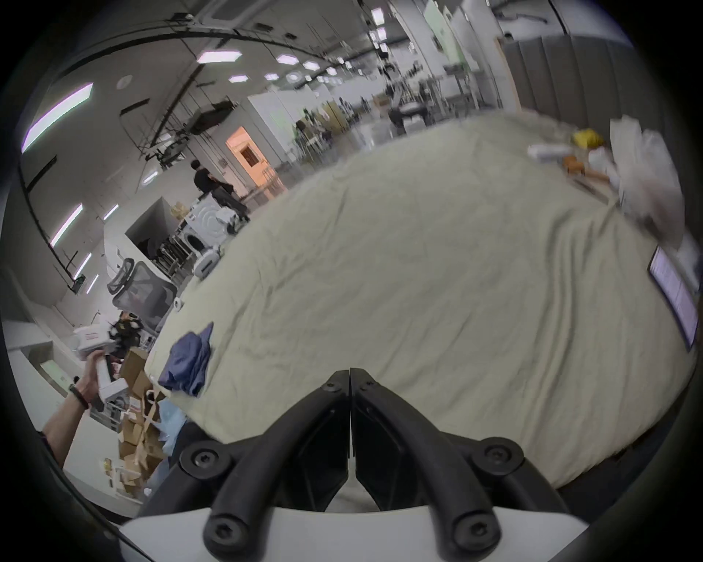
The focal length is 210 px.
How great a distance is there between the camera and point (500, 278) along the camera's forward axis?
21.8 centimetres

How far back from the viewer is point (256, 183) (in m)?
6.635

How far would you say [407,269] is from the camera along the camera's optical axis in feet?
0.992

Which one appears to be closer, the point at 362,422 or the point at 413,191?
the point at 362,422

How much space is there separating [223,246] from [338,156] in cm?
347.3

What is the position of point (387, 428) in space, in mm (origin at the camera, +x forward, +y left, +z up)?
(63, -13, -54)

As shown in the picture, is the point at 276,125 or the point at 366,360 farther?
the point at 276,125

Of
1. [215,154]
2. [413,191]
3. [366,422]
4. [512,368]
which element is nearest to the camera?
[366,422]

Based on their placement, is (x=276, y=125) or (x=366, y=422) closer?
(x=366, y=422)

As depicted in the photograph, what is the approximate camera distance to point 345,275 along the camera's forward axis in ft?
1.183

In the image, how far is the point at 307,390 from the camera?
0.816 feet

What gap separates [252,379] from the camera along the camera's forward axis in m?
0.302

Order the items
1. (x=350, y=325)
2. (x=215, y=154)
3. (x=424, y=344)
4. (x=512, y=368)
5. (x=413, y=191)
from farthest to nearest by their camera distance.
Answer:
(x=215, y=154) → (x=413, y=191) → (x=350, y=325) → (x=424, y=344) → (x=512, y=368)

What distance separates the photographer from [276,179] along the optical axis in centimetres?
554.0

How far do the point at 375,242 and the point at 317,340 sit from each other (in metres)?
0.201

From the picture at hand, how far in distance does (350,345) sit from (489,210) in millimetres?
314

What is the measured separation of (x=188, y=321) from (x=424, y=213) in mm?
867

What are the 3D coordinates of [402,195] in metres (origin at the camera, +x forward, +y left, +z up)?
(0.445, -0.117, 0.199)

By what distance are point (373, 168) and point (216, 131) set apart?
27.565 feet

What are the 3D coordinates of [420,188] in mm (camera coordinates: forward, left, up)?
(427, -157, 211)

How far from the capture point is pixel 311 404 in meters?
0.073

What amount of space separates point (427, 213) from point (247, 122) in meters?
7.867

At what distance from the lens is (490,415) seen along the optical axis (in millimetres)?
140
